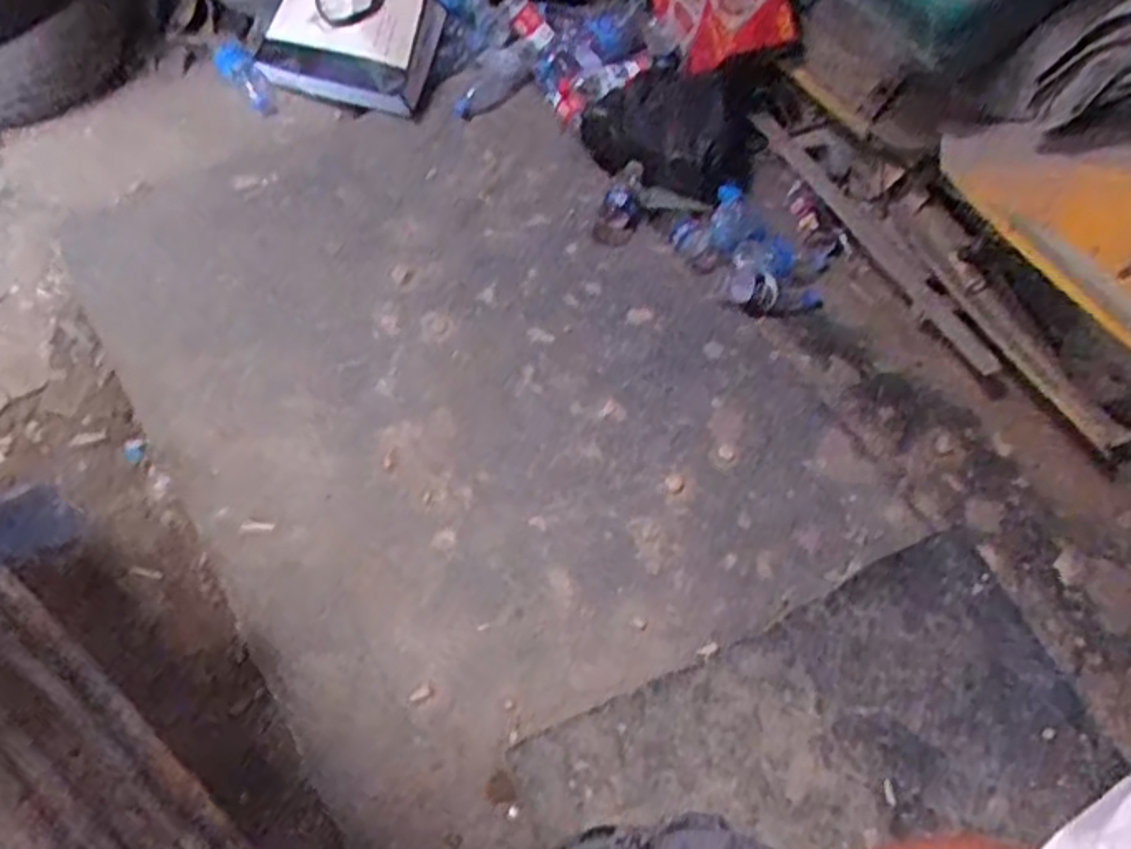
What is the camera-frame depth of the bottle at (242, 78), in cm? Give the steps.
Opposite edges: (214, 48), (275, 110)
Real span across the line of sight: about 13.9 cm
Span in pixels = sqrt((275 - 214)^2 + (110 - 48)^2) = 87 px
Focal length: about 920 px
Distance = focal length * real span / span in pixels = 920 * 13.9 / 87 = 147.0 cm
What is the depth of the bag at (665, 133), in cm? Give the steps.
Opposite edges: (579, 133), (751, 133)
Real span across the line of sight: about 27.7 cm
Span in pixels = 751 - 579 = 172 px
Distance = focal length * real span / span in pixels = 920 * 27.7 / 172 = 148.2 cm
